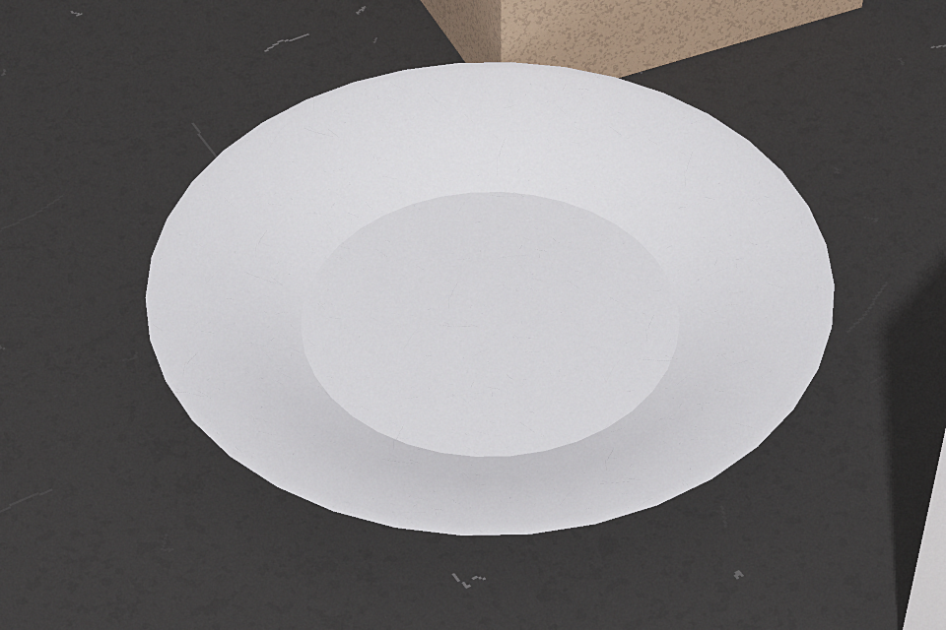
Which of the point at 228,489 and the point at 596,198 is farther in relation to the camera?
the point at 596,198

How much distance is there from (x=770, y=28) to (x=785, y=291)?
0.12 m

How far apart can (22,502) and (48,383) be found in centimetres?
3.8

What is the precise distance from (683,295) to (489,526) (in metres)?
0.10

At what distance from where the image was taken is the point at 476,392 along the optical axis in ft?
1.63

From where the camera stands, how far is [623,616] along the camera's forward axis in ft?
1.49

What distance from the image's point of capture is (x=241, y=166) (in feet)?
1.76

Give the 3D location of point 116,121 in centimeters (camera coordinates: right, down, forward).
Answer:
(-10.0, -5.4, 58.0)

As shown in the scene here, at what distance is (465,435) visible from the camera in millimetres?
488

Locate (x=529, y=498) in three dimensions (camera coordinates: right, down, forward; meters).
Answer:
(0.013, 0.041, 0.460)

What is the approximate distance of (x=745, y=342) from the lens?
497 mm

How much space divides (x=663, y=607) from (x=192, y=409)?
0.12 meters

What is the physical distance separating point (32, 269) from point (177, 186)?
1.86 inches

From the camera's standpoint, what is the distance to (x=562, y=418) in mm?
491

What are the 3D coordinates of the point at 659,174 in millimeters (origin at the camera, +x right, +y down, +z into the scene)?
(49, -37, 542)

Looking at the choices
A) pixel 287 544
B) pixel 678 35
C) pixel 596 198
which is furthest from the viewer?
pixel 678 35

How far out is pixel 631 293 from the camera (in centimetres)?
52.1

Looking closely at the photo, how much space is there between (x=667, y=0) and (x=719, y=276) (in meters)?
0.10

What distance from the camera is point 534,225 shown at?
0.54 metres

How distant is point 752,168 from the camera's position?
0.53 m

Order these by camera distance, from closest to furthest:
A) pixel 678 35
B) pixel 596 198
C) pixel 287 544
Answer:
pixel 287 544 < pixel 596 198 < pixel 678 35

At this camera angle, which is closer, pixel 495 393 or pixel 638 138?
pixel 495 393
